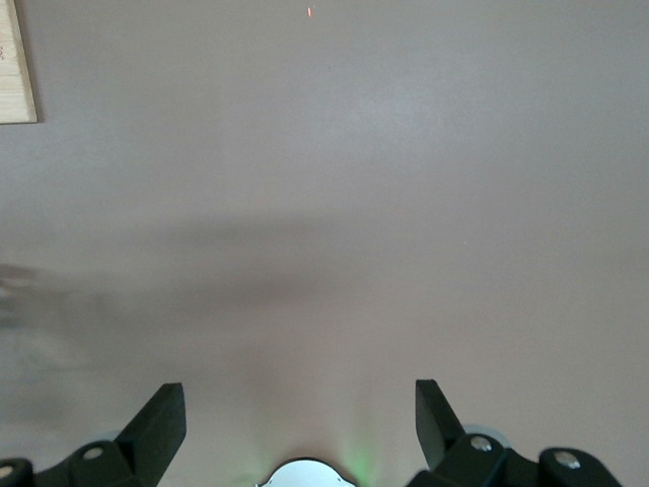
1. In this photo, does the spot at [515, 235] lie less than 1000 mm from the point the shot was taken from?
yep
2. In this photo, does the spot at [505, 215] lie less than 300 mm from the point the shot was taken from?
nope
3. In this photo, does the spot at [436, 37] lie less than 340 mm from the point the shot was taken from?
nope
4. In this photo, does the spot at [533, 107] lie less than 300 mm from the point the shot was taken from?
nope
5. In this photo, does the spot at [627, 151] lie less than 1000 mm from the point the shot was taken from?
yep
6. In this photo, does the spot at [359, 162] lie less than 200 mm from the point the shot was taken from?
nope
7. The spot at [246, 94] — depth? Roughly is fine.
576 mm
